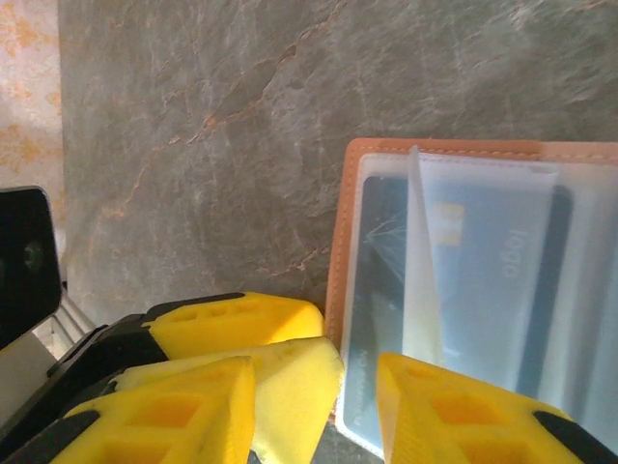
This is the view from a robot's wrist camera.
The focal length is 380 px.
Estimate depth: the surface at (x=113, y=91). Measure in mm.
302 millimetres
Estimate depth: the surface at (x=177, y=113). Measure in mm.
225 millimetres
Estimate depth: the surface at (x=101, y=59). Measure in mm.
319 millimetres
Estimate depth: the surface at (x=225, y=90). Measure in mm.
187 millimetres
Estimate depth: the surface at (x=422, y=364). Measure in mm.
82 millimetres
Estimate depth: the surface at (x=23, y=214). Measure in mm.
116 millimetres
